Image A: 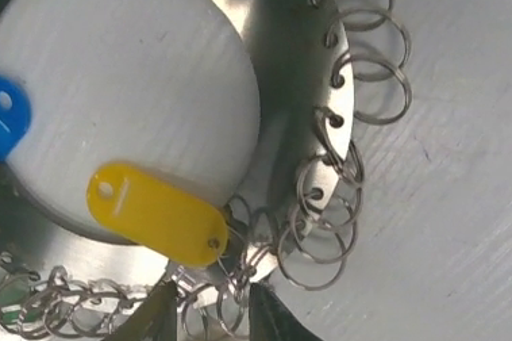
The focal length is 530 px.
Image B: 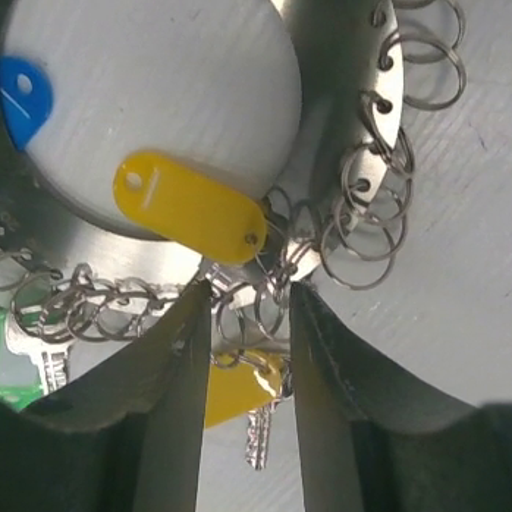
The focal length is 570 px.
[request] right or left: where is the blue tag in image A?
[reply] left
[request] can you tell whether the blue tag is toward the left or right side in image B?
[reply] left
